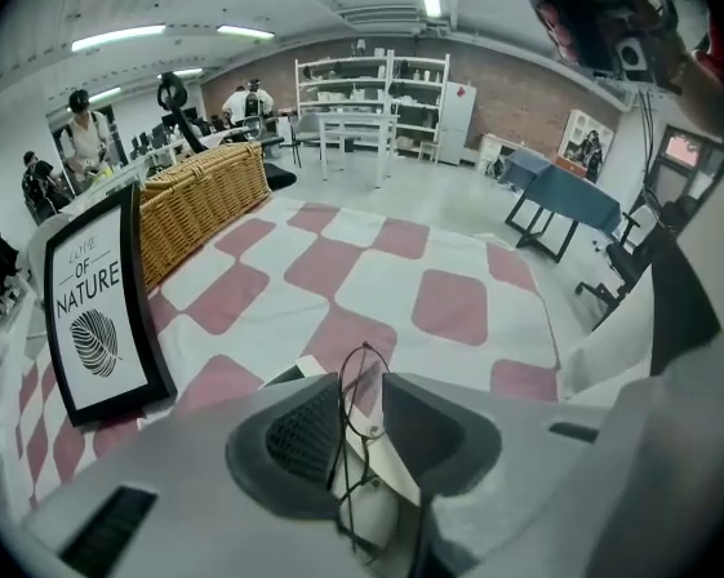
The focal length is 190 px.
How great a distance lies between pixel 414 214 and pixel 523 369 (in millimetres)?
1793

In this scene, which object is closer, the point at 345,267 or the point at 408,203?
the point at 345,267

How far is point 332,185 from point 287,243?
222.5 cm

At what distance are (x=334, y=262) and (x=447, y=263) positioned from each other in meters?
0.13

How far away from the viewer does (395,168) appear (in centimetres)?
269.1

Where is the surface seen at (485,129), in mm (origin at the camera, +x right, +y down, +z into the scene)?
(2491, -3127, 2791)

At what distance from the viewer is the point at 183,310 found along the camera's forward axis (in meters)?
0.16

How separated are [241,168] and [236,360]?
283mm

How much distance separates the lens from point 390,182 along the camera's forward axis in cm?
224.9

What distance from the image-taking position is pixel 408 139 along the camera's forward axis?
3.13 m

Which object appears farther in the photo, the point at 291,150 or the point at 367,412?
the point at 291,150

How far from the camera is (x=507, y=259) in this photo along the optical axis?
225mm

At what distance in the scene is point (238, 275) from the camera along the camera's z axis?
0.647ft

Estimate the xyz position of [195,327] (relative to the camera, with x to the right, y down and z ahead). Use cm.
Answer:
(-16.0, 3.8, 15.1)

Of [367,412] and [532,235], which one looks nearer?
[367,412]

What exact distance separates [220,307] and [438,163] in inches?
163.73

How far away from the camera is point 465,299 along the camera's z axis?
0.18 m

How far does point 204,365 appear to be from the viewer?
0.13 m

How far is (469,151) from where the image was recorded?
10.484 feet

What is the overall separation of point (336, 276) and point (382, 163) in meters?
2.16

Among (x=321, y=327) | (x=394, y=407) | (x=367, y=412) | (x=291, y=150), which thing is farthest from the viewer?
(x=291, y=150)

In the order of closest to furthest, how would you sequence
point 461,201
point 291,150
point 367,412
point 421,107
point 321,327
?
point 367,412 < point 321,327 < point 461,201 < point 421,107 < point 291,150

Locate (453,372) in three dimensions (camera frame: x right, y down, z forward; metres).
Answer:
(0.072, 0.066, 0.139)
